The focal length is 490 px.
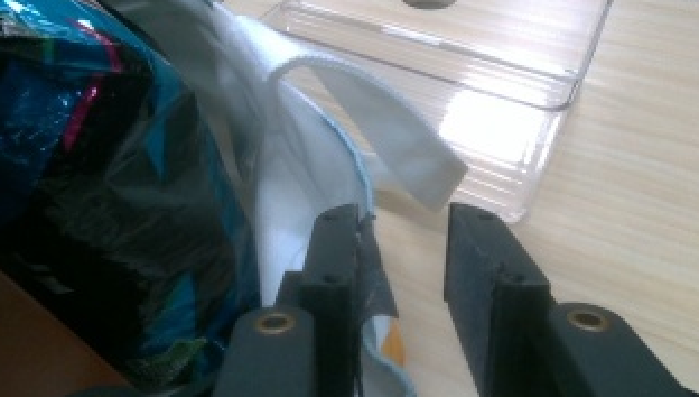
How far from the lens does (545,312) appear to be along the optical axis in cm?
7.2

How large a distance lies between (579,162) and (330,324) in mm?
261

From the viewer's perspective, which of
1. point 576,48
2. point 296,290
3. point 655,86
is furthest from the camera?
point 576,48

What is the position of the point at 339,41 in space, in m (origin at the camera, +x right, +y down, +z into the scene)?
(-0.008, -0.124, 0.389)

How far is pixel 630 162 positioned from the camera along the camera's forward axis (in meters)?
0.289

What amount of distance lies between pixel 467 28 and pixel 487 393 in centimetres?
36.6

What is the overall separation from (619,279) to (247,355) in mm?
231

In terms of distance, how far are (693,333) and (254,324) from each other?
0.758 ft

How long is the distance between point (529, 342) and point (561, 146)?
0.842ft

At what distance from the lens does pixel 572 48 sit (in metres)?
0.372

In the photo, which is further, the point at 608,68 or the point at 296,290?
the point at 608,68

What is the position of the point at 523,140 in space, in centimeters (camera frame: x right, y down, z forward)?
(11.0, -3.7, 30.7)

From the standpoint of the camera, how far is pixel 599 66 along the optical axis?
13.98 inches

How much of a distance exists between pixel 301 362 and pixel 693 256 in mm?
258

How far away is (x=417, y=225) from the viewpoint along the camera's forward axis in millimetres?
266

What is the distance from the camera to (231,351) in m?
0.062

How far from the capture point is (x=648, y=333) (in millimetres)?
218

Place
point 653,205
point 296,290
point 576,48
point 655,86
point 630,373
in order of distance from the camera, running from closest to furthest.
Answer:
point 630,373
point 296,290
point 653,205
point 655,86
point 576,48

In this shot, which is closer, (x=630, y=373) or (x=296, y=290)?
(x=630, y=373)

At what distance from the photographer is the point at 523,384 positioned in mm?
76

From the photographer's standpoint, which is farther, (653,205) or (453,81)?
(453,81)

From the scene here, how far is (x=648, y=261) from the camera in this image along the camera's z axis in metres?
0.243

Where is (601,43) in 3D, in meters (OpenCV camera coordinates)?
(0.195, -0.119, 0.374)
